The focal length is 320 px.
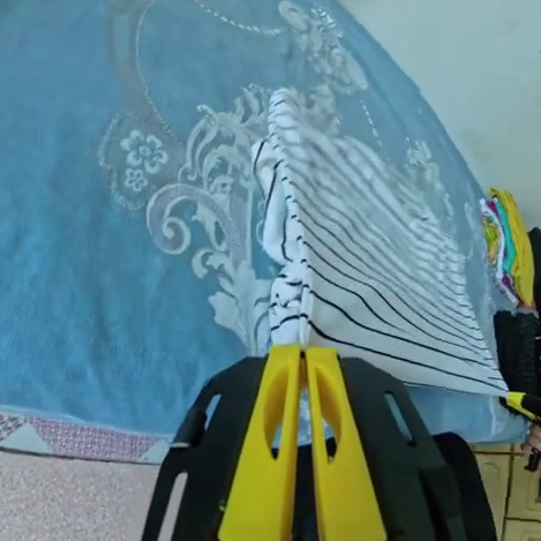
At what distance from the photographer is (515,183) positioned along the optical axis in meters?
1.367

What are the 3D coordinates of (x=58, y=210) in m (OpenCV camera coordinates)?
(-0.168, -0.056, 0.233)

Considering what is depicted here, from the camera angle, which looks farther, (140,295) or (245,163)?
(245,163)

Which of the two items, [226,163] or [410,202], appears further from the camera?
[410,202]

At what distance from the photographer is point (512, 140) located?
1.166m

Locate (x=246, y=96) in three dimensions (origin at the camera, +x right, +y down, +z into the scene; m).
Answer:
(-0.038, -0.249, 0.439)

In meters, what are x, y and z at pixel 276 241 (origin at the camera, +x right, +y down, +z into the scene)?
(0.006, -0.031, 0.354)

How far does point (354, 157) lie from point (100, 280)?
48.0 centimetres

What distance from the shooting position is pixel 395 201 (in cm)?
62.2

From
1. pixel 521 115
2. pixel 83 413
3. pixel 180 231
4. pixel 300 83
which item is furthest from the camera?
pixel 521 115

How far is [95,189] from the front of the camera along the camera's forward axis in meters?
0.260

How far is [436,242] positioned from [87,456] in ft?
3.395

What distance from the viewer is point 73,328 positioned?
21.4cm

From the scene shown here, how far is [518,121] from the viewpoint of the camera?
1078 mm

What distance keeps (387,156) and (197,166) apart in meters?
0.517

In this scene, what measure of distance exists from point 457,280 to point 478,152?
3.054ft

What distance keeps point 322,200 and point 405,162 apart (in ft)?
1.471

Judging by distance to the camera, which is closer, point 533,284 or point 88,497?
point 88,497

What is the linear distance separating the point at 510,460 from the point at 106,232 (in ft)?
7.842

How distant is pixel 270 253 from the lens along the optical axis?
1.168 feet

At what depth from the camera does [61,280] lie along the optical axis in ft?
0.716

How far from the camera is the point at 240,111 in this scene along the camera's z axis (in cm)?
42.0

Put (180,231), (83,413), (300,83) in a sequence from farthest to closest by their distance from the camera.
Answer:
(300,83) > (180,231) > (83,413)
